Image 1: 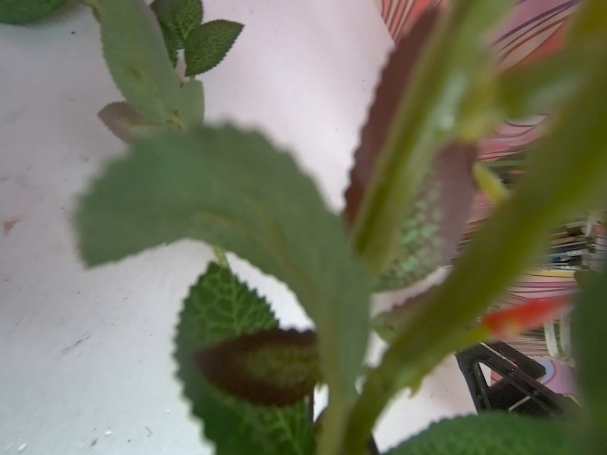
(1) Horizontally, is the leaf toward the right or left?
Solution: Left
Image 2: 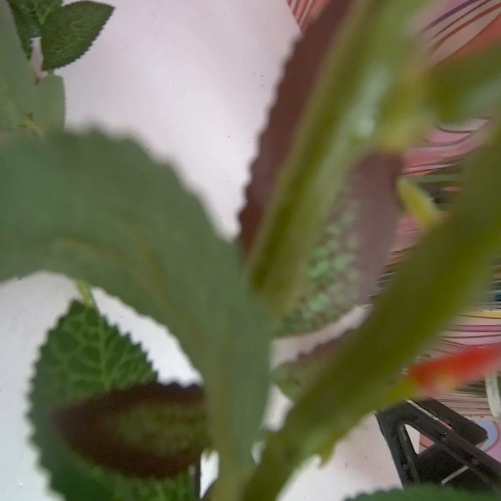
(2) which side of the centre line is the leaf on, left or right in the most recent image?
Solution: Left
